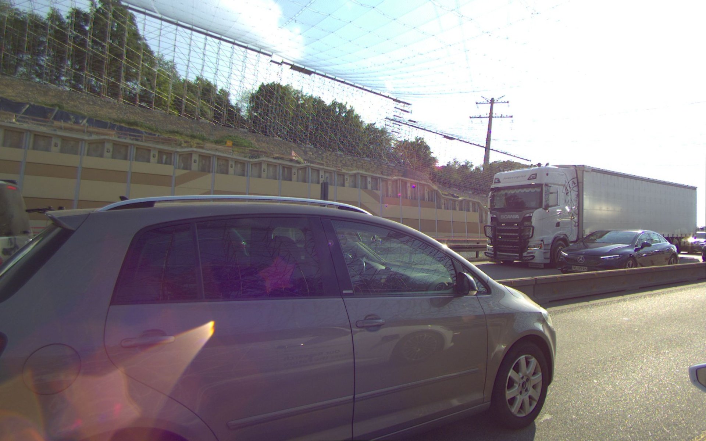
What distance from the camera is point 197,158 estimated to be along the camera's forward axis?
50771 millimetres

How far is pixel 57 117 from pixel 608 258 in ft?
208

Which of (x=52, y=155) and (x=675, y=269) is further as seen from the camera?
(x=52, y=155)

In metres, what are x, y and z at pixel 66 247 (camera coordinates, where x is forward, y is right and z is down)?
(1.41, -1.12, 0.09)

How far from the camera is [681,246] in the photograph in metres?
22.3

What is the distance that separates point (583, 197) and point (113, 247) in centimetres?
1691

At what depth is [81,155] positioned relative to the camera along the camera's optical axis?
42.9 m

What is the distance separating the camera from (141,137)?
48391 millimetres

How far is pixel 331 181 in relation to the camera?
61902 mm

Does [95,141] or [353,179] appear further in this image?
[353,179]

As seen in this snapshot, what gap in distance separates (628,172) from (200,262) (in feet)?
67.2

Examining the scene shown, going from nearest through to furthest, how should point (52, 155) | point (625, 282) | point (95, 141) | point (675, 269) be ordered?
point (625, 282), point (675, 269), point (52, 155), point (95, 141)

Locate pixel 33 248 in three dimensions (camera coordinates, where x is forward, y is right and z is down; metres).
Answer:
(1.42, -1.27, 0.09)

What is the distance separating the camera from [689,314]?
622 centimetres

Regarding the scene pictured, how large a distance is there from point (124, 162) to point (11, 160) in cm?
1047

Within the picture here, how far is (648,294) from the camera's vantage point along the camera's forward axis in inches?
317

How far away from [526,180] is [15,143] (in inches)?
2065

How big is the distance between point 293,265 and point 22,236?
206 centimetres

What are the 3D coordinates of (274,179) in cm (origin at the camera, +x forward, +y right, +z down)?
(5598, -1261, -642)

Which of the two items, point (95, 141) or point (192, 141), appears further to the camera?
point (192, 141)

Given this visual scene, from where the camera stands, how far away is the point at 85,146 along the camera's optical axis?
43.6 m

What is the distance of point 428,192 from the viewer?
7657 cm

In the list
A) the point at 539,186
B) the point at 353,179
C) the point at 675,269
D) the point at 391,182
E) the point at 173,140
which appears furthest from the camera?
the point at 391,182
